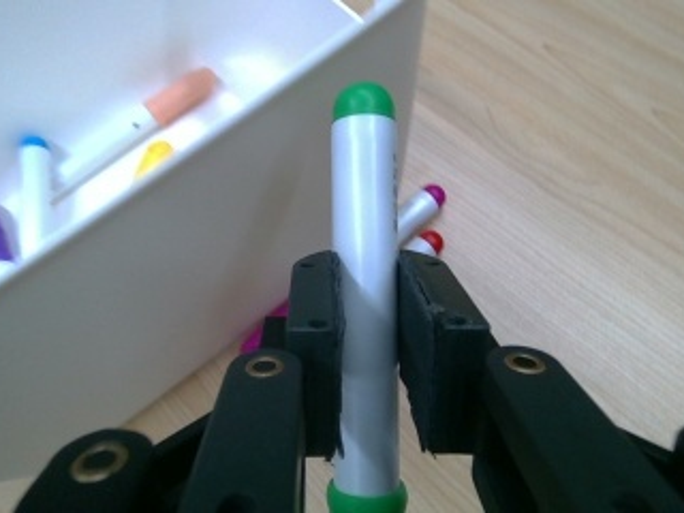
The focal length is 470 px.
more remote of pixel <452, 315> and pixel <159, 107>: pixel <159, 107>
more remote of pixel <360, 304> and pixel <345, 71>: pixel <345, 71>
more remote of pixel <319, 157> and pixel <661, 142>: pixel <661, 142>
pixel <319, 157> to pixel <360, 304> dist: 72mm
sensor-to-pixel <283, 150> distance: 134mm
